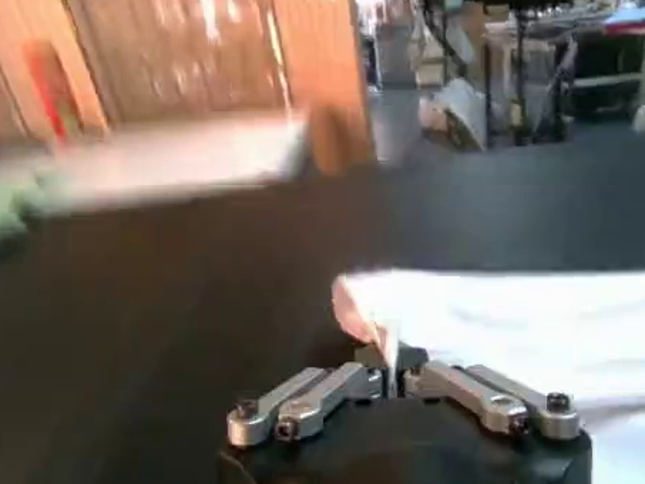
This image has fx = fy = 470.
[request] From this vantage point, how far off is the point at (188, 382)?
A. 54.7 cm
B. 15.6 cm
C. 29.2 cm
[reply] C.
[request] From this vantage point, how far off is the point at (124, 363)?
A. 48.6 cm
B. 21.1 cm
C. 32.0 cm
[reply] C.
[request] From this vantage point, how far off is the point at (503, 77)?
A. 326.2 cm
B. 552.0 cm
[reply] A.
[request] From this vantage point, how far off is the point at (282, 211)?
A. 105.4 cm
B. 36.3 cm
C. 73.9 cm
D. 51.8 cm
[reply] D.
